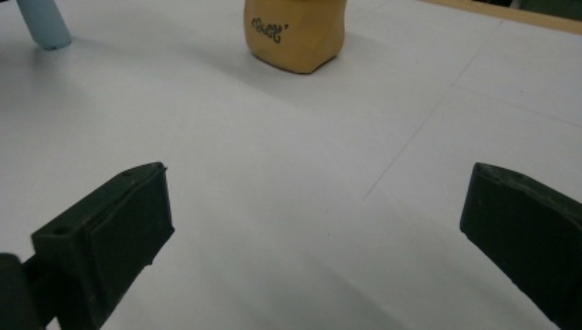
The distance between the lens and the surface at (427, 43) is 273 mm.
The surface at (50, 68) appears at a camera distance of 261 mm.
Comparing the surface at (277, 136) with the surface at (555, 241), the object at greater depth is the surface at (277, 136).
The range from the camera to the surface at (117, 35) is 304 mm.
